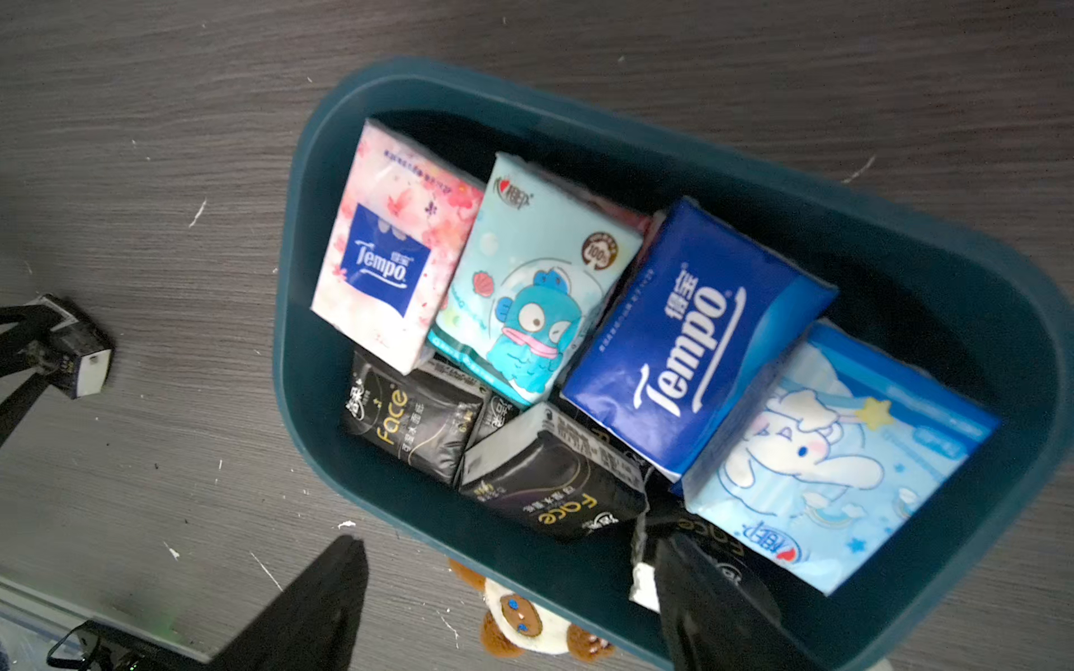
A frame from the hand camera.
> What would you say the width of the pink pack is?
Roughly 0.049 meters.
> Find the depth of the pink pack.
Roughly 0.134 meters.
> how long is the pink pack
Roughly 0.073 meters.
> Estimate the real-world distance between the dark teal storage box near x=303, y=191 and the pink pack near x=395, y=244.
Roughly 0.038 meters.
